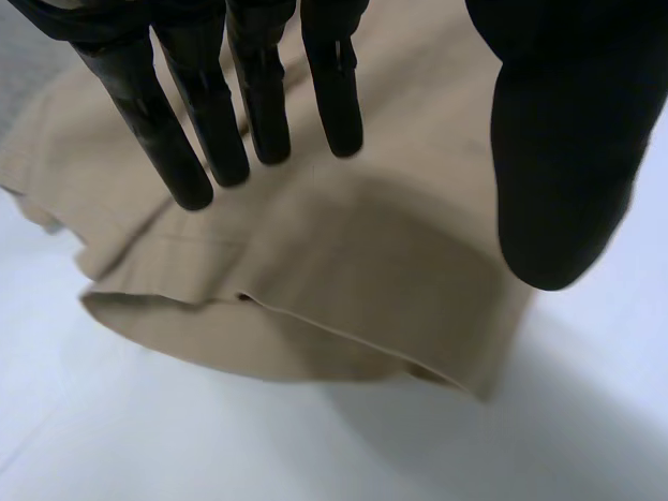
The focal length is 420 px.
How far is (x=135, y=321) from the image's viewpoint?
25.3 cm

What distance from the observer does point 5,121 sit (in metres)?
0.61

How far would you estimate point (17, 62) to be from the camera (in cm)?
59.0

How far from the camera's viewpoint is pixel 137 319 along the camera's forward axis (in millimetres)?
254

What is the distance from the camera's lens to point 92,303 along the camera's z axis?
0.819 ft

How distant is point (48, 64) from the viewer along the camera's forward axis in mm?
613

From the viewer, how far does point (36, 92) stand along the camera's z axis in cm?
61.8

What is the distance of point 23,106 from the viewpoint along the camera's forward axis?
61.3 cm
